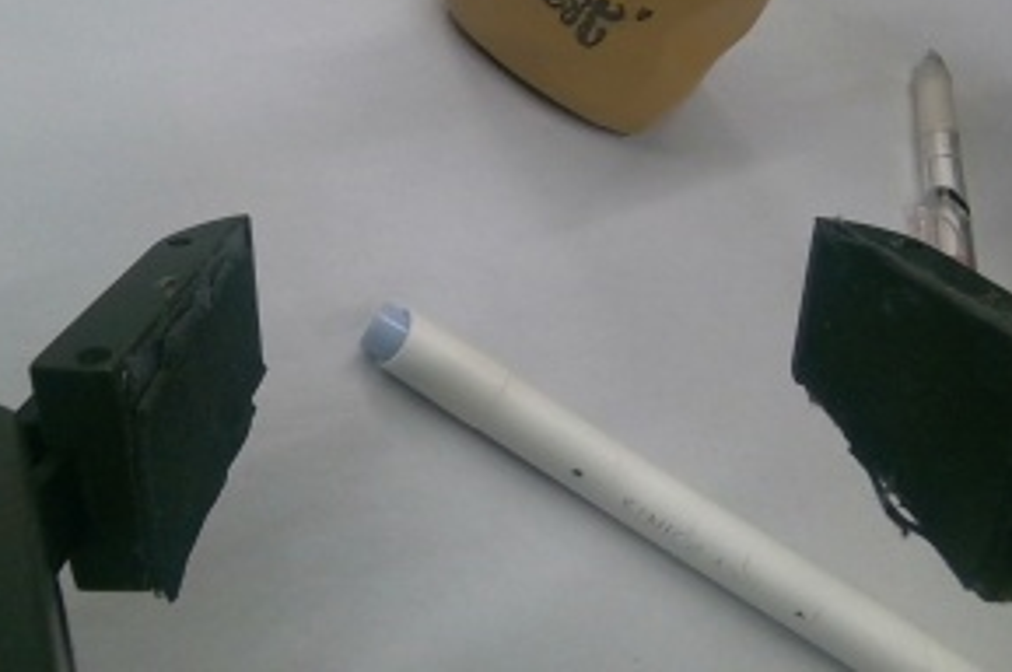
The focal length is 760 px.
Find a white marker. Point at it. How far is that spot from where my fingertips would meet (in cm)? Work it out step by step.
Where the fingertips would meet: at (519, 265), depth ≈ 11.2 cm
White marker: at (639, 498), depth ≈ 14.1 cm
Forward = object depth - fingertip depth = 14.1 - 11.2 = 2.9 cm
Right of the fingertips ≈ 2.5 cm
Down from the fingertips ≈ 4.4 cm
Straight-line distance = √(forward² + right² + down²) = √(2.9² + 2.5² + 4.4²) = 5.8 cm
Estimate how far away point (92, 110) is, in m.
0.166
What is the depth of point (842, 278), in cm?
8.9
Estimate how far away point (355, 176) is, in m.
0.177
